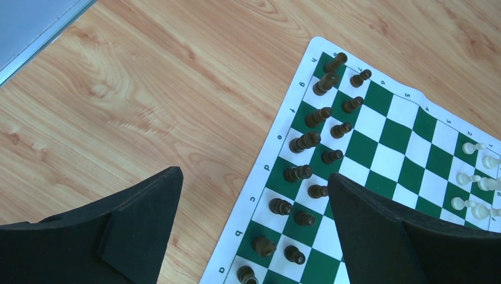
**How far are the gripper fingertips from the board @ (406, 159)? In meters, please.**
0.254

